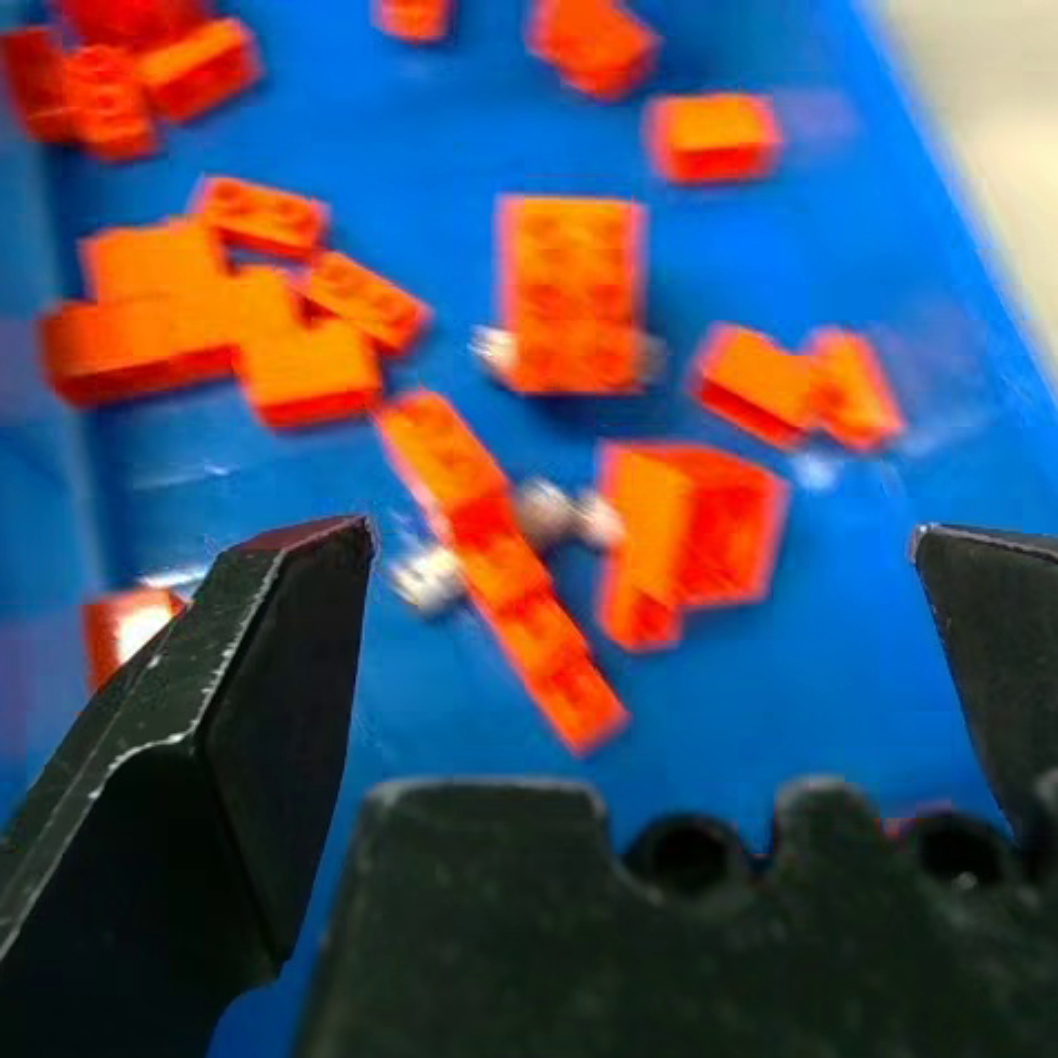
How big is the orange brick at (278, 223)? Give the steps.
Physical size ≈ 3.4 cm
Edge pixels: (195, 201), (324, 235)
Size in pixels = √((324 − 195)² + (235 − 201)²) = 133 px
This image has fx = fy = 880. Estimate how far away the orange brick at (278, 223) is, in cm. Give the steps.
Distance = focal length × physical size / size in pixels = 880 × 3.4 / 133 = 22.5 cm
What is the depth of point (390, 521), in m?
0.203
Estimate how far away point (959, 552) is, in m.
0.094
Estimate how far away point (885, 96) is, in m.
0.203
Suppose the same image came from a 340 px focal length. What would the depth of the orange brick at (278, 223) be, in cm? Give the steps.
Distance = focal length × physical size / size in pixels = 340 × 3.4 / 133 = 8.7 cm
